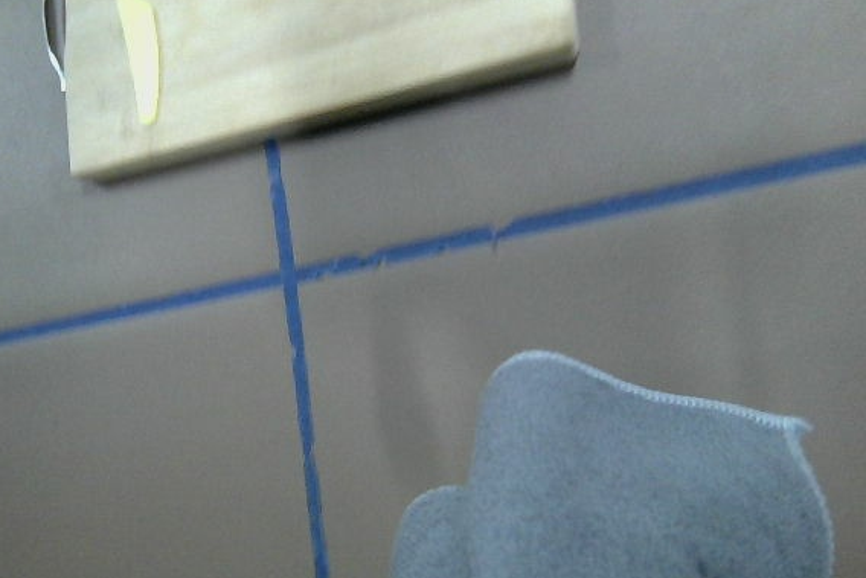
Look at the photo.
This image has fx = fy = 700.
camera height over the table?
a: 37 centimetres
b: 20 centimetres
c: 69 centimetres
a
